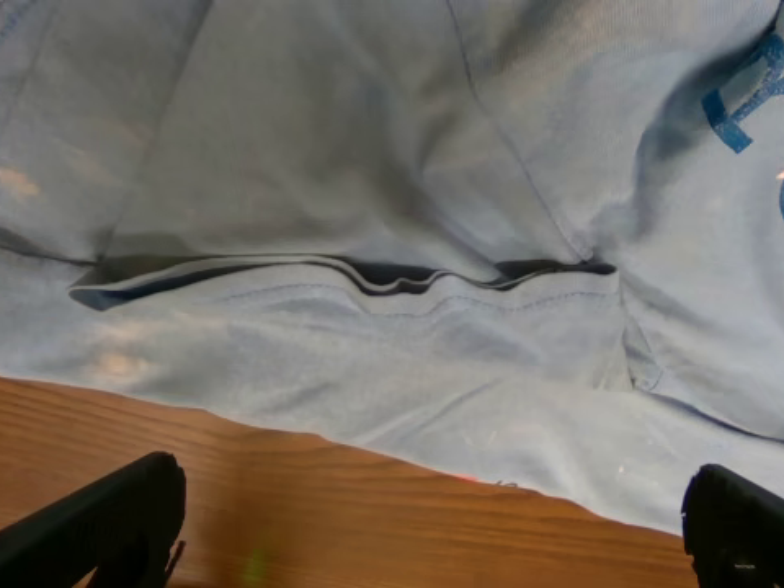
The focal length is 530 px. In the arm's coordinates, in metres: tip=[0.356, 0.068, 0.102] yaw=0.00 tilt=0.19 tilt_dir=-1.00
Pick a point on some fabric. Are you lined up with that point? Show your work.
Fabric: at (525, 242)
Where the gripper would land: (403, 207)
Error right in the picture ≈ 0.046 m
Error up in the picture ≈ -0.017 m
Picture right, in the arm's axes = (cos(yaw), sin(yaw)) = (cos(0.00), sin(0.00)) = (1.000, 0.000)
Picture up, in the arm's axes = (-sin(yaw), cos(yaw)) = (0.000, 1.000)
Move = error right * picture right + error up * picture up = 0.046 * (1.000, 0.000) + (-0.017) * (0.000, 1.000) = (0.046, -0.017) m
New position = tip + move = (0.356, 0.068) + (0.046, -0.017) = (0.402, 0.051) m
Length of the move = sqrt(0.046^2 + (-0.017)^2) = 0.049 m
Lined up (within 0.02 m)? 0.049 >= 0.02, so no
